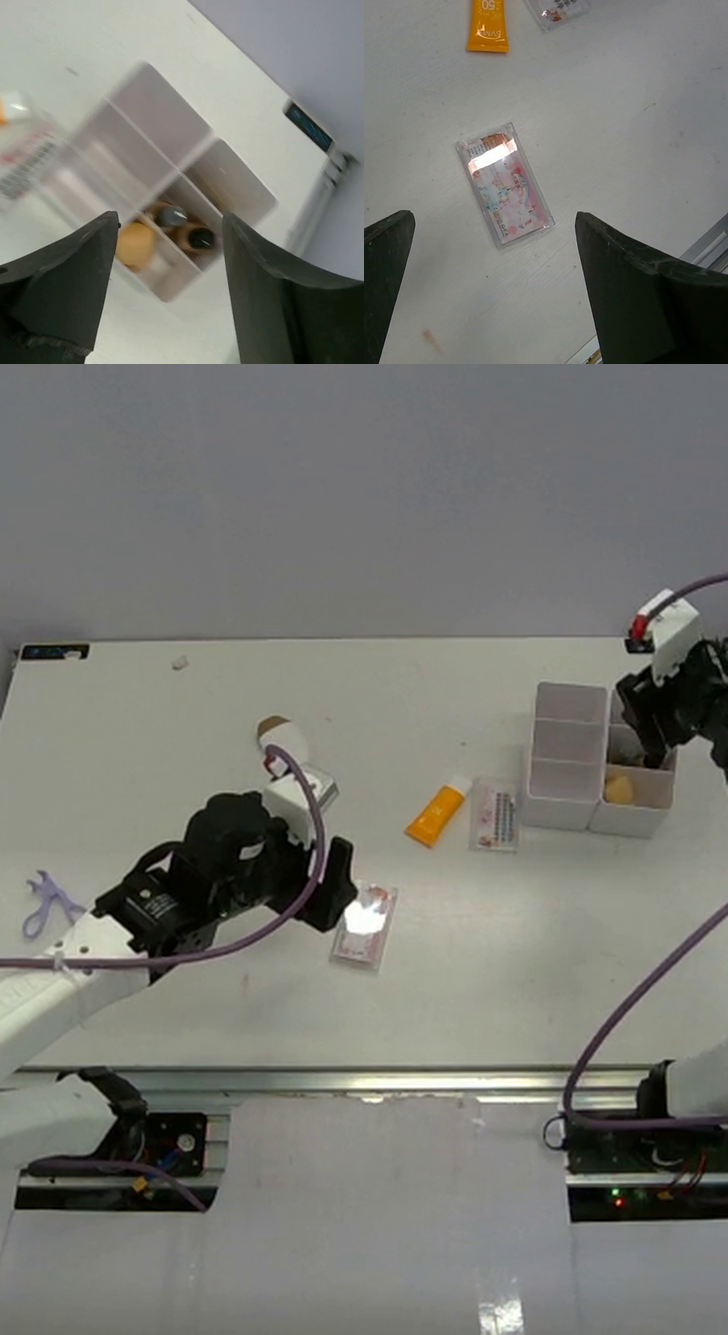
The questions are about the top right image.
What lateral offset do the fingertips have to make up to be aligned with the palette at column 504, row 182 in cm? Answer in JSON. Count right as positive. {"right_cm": 0.5}
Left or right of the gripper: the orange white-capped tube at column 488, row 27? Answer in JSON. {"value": "left"}
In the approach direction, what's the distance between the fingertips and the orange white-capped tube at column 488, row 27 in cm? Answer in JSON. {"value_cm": 25.2}
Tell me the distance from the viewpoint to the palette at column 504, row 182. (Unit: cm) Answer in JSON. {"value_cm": 30.2}
